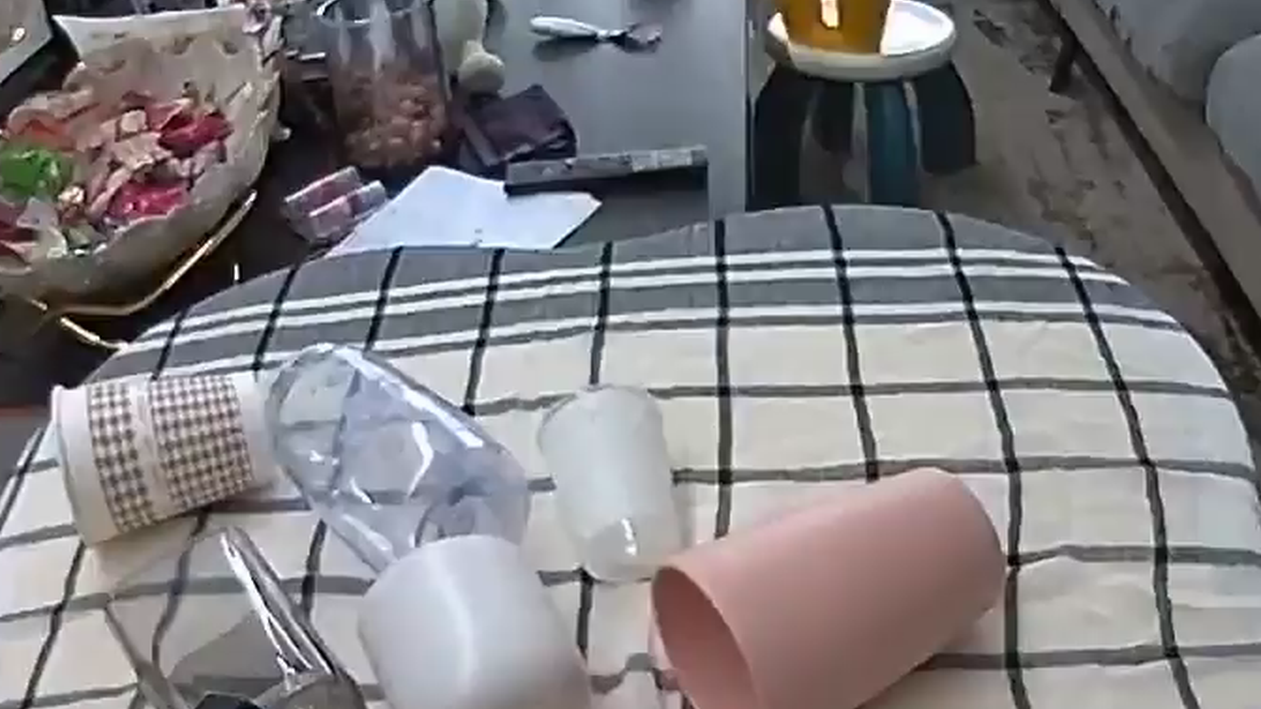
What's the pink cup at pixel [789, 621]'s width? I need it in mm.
66
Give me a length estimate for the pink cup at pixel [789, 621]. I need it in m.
0.121
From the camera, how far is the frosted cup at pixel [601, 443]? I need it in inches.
17.7
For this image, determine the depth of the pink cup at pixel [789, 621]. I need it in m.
0.350
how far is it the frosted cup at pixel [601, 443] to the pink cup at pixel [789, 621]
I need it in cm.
13.1
